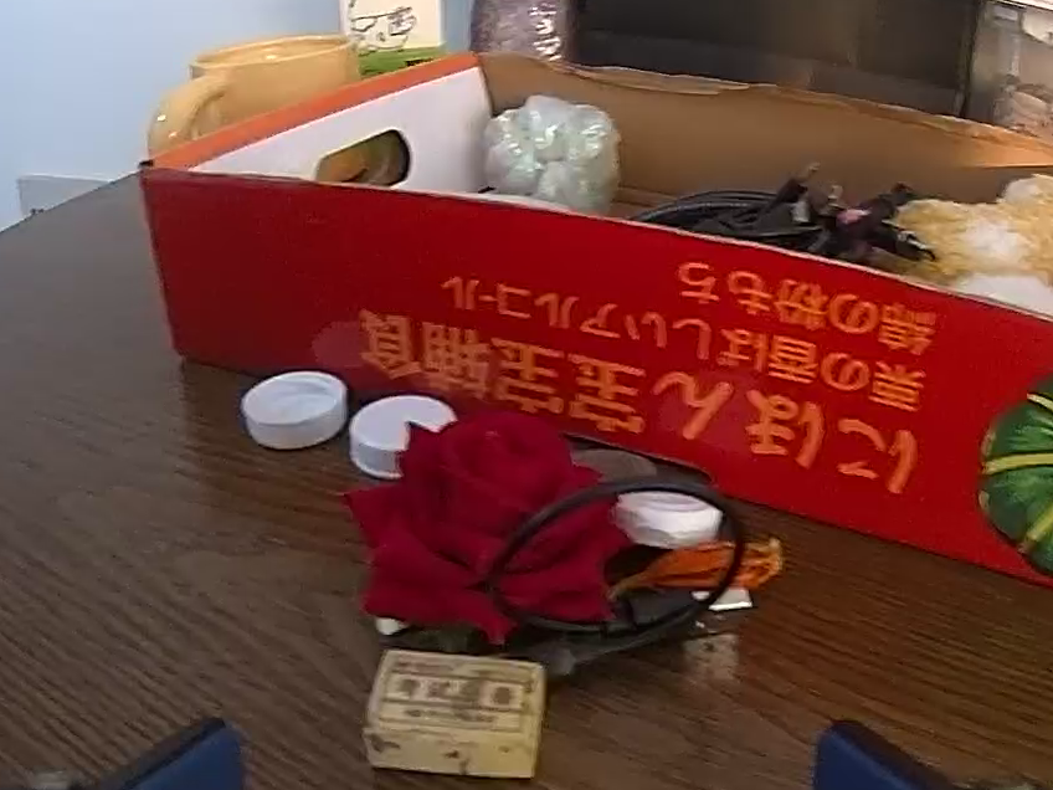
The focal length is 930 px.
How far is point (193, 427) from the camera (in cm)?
27.0
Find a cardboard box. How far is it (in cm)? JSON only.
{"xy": [857, 396], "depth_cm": 20.3}
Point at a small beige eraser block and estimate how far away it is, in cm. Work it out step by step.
Position in the image: (443, 716)
Edges: (368, 707), (540, 721)
Span in pixels = sqrt((540 - 368)**2 + (721 - 707)**2) = 173 px
True span ~ 3.2 cm
Distance = focal length * true span / span in pixels = 930 * 3.2 / 173 = 17.2 cm
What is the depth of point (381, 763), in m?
0.17
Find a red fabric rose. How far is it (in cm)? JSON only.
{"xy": [471, 481], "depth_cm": 18.4}
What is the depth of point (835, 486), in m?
0.22
